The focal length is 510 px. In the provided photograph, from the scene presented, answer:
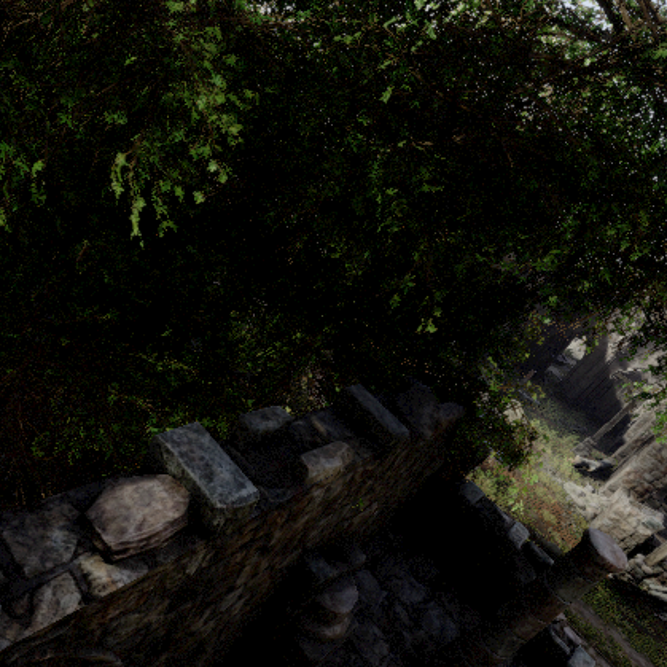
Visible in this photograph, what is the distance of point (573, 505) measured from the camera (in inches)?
877

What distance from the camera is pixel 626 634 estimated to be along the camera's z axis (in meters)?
16.5

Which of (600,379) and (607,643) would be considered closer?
(607,643)

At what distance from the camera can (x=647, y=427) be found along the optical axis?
28.5m

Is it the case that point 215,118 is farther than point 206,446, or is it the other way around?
point 206,446

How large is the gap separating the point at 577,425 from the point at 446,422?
29540mm

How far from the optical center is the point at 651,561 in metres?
18.3

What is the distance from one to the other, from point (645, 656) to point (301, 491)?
1719cm

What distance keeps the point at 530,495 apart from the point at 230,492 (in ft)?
65.7

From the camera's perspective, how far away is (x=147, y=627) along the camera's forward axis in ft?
11.6

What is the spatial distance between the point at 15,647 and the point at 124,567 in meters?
0.66

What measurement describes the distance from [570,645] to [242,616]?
8069 millimetres

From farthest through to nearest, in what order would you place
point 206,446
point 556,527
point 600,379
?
point 600,379, point 556,527, point 206,446

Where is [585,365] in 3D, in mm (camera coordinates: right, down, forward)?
(17490, 2357, 38530)

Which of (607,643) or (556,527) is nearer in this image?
(607,643)

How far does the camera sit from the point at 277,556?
16.7ft

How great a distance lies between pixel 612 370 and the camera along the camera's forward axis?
37.9 metres

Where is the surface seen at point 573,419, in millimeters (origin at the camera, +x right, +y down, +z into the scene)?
(14833, 5504, 34055)

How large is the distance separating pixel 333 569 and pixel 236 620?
1417 millimetres

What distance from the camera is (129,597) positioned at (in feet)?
9.87

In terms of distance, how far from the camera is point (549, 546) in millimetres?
18123

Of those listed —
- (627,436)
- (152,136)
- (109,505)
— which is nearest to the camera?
(109,505)

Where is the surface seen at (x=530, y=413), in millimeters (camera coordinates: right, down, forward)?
(10795, 4534, 29995)
